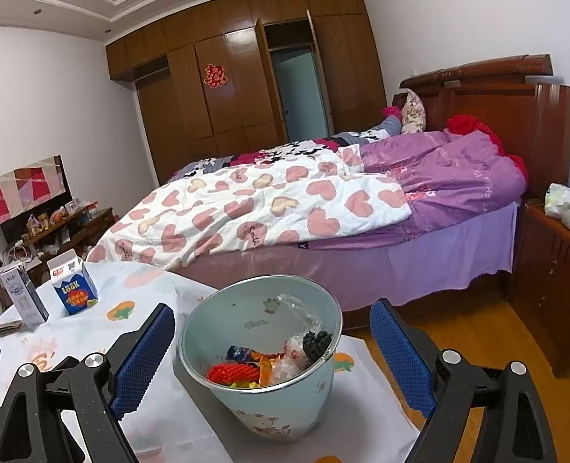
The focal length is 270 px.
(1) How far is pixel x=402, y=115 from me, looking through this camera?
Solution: Pixel x=402, y=115 sits about 185.3 cm away.
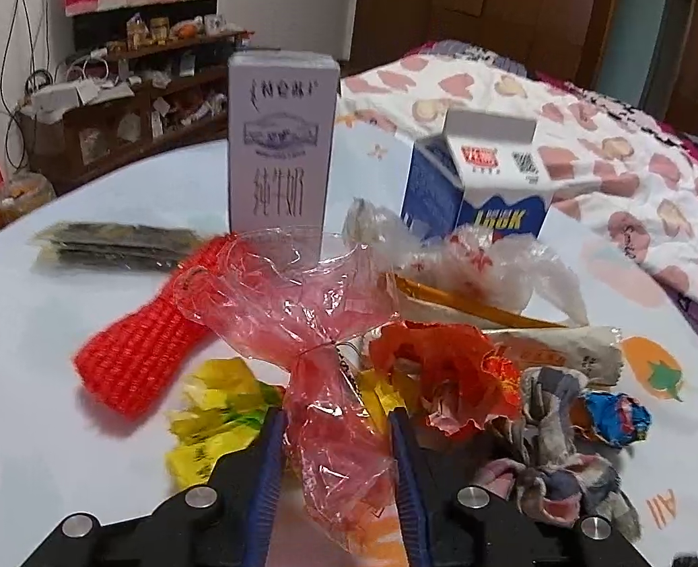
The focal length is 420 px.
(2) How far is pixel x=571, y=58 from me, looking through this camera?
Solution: Pixel x=571, y=58 sits about 244.9 cm away.
